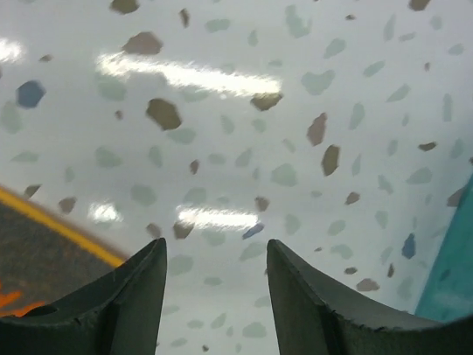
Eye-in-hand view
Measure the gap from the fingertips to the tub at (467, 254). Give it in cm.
21.9 centimetres away.

